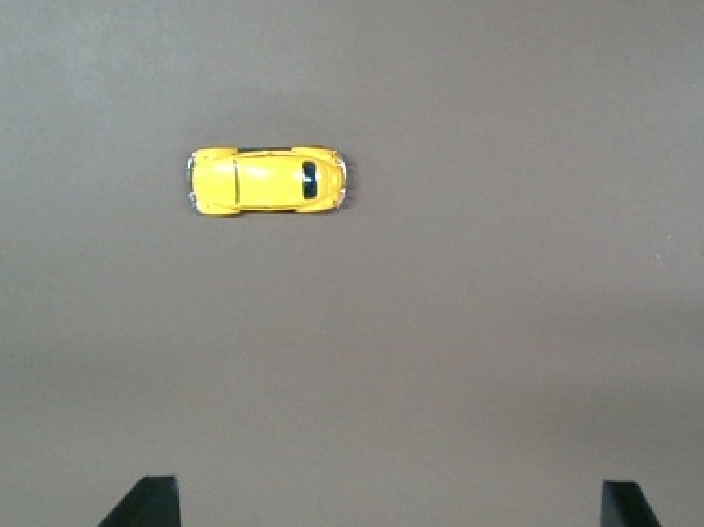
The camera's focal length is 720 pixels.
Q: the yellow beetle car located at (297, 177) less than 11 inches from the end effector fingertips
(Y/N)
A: N
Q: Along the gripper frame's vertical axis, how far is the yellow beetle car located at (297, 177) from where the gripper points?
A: up: 2.4 inches
